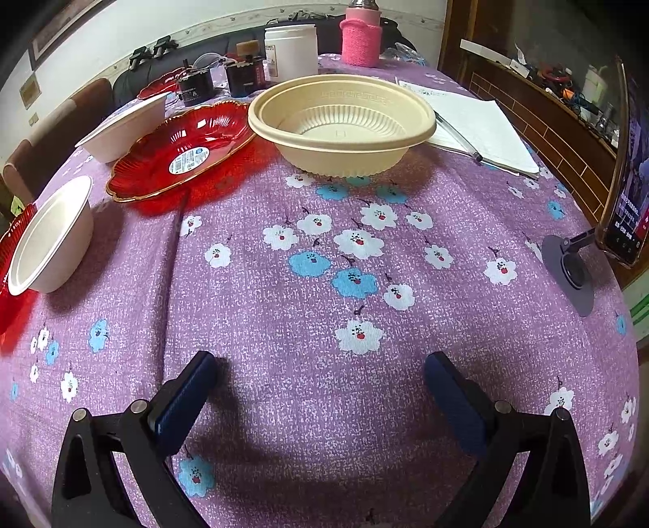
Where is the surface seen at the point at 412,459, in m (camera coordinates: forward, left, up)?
(0.085, -0.041, -0.080)

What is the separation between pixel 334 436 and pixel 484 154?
0.282m

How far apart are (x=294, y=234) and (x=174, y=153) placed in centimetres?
18.2

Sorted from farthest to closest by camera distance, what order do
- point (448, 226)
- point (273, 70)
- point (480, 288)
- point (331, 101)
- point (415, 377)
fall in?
1. point (273, 70)
2. point (331, 101)
3. point (448, 226)
4. point (480, 288)
5. point (415, 377)

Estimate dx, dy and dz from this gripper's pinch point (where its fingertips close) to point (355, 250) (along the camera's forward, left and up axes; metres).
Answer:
(0.012, -0.019, 0.053)

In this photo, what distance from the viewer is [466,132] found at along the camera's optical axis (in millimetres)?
213

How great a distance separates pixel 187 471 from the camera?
0.080m

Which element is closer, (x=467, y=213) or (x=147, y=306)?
(x=147, y=306)

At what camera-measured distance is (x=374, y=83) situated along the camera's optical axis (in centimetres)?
18.0

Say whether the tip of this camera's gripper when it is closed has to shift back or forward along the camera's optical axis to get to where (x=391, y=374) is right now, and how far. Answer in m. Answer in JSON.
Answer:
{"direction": "back", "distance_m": 0.022}

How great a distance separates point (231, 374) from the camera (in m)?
0.107

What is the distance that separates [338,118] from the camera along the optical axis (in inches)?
8.29

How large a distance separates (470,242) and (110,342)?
24.0 centimetres

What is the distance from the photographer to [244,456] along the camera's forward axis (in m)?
0.087

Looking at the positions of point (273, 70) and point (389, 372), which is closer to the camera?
point (389, 372)

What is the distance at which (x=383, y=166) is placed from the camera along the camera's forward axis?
154mm

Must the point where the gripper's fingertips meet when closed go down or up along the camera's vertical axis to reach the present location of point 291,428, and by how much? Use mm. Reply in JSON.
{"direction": "down", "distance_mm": 28}

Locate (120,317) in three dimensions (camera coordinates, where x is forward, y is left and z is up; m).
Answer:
(0.120, 0.127, -0.024)

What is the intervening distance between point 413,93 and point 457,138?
0.270ft

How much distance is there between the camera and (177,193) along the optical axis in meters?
0.169

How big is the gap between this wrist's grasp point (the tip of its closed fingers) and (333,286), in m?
0.034

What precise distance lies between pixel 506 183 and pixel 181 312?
29.0cm

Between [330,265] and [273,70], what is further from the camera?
[273,70]

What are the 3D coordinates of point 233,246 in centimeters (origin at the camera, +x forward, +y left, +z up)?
(14.4, 5.3, 2.1)

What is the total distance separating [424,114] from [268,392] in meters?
0.212

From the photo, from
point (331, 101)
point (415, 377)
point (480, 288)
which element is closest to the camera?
point (415, 377)

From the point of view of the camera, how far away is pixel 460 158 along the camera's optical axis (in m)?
0.196
